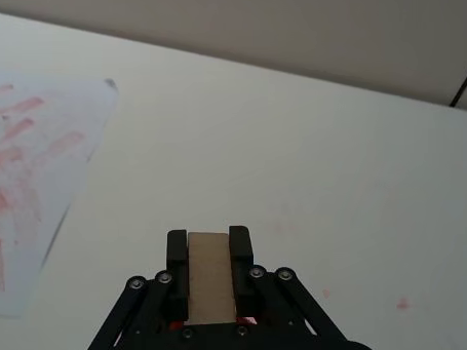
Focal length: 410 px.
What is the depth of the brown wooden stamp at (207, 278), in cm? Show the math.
Real size ≈ 1.6 cm
Edge pixels: (189, 278), (232, 278)
Size in pixels = 232 - 189 = 43 px
Distance = focal length * real size / size in pixels = 410 * 1.6 / 43 = 15.3 cm
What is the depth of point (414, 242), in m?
0.27
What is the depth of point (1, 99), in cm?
33.5
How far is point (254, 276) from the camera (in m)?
0.14
